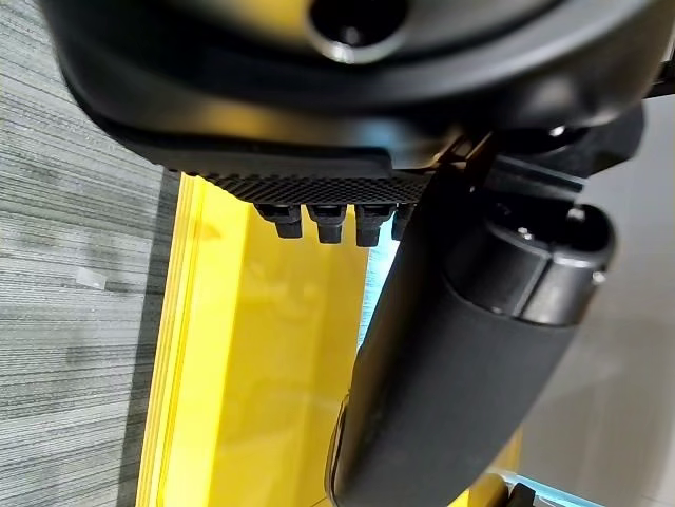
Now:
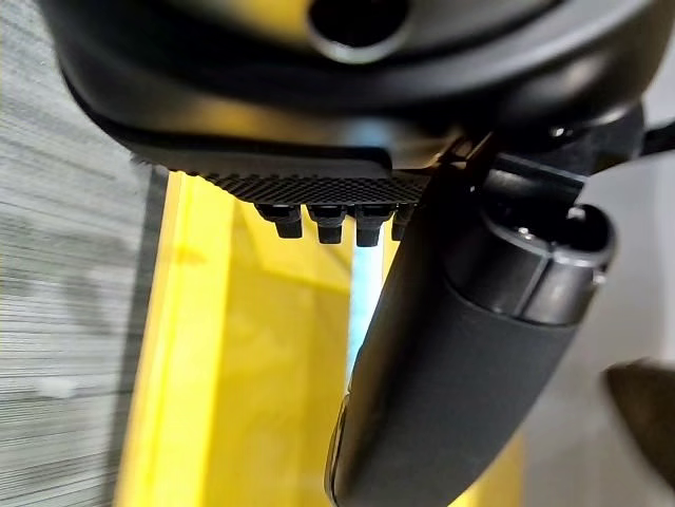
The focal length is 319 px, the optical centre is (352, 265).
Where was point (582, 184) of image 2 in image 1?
on the gripper
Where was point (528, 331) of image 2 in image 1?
on the gripper
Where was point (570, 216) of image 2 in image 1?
on the gripper
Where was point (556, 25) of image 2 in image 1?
on the gripper
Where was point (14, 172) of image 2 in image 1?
[48, 60]
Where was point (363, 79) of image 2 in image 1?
on the gripper
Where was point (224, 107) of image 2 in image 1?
on the gripper
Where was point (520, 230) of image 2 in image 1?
on the gripper
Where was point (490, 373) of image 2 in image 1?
on the gripper
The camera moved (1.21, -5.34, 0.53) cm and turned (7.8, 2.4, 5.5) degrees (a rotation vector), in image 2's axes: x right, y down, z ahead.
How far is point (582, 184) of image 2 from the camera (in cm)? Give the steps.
In image 1: it moves with the camera, so can't triangulate
Depth by eye ≈ 5.6 cm
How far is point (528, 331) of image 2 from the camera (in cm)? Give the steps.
In image 1: it moves with the camera, so can't triangulate
Depth by eye ≈ 6.3 cm
